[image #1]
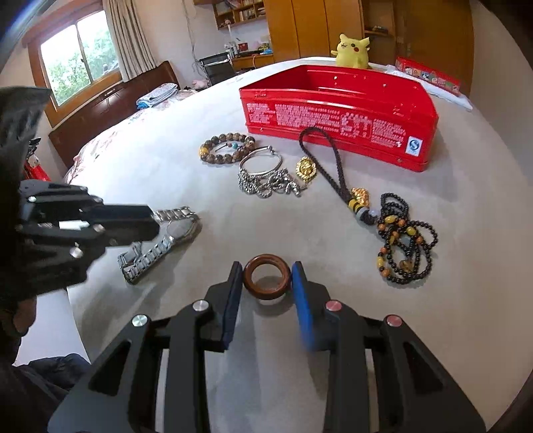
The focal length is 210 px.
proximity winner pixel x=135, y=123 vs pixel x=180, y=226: pixel x=180, y=226
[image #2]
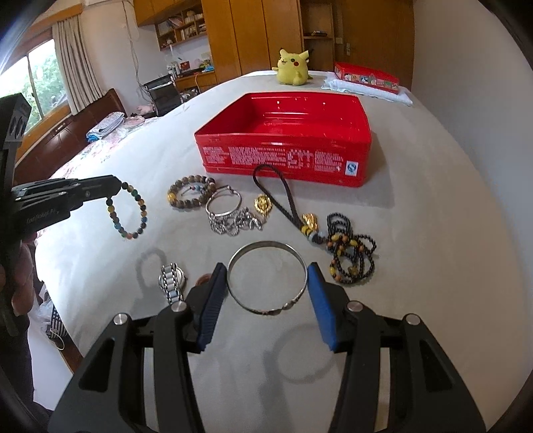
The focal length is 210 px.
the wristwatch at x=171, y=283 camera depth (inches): 7.1
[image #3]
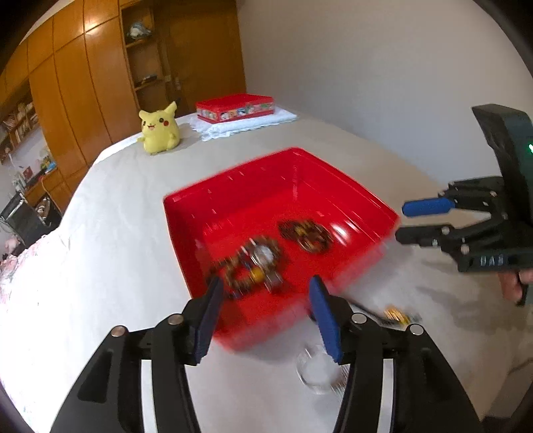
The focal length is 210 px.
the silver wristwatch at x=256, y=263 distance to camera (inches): 9.7
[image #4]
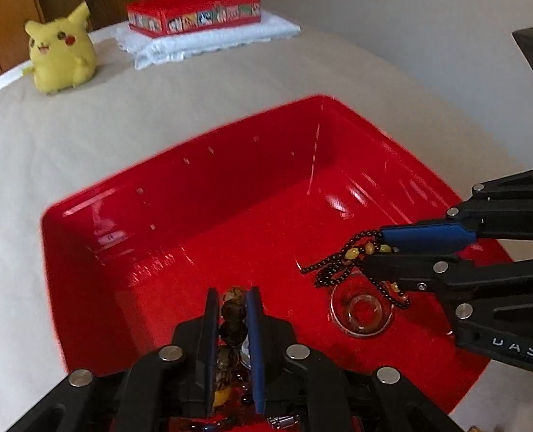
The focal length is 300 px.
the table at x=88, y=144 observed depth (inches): 11.9
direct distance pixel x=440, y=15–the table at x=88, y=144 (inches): 43.3
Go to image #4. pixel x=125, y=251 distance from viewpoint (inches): 8.4
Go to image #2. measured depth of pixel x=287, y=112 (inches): 16.2
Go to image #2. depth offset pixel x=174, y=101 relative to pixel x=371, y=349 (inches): 76.5
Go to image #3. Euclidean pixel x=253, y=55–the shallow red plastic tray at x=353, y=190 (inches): 94.8
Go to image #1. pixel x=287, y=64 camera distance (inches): 28.9
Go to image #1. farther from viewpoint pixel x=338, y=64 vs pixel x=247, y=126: pixel x=338, y=64
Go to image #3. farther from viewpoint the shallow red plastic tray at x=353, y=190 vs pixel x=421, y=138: pixel x=421, y=138
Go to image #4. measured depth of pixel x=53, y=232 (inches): 6.2
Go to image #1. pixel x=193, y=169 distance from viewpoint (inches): 9.1
